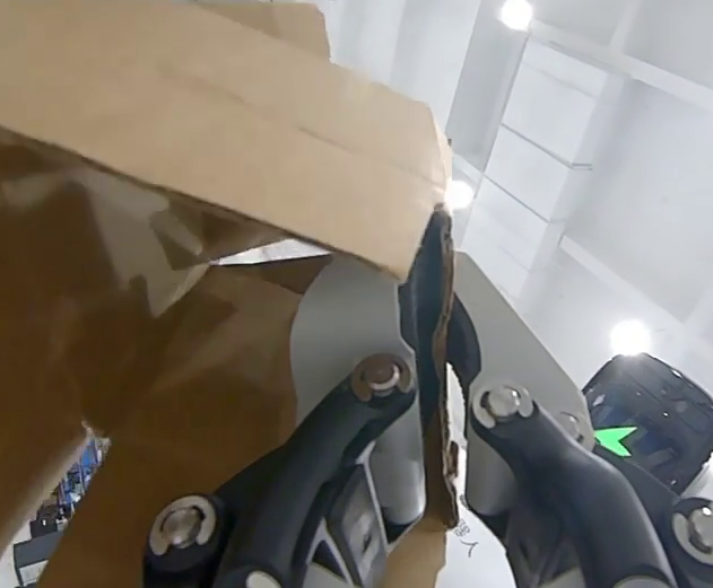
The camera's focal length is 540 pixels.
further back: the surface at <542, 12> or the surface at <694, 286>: surface at <542, 12>
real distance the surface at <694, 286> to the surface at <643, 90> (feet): 9.8
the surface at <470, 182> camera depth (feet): 30.7
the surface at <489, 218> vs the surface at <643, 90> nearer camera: surface at <643, 90>
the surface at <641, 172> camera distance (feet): 24.7
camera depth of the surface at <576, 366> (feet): 28.1
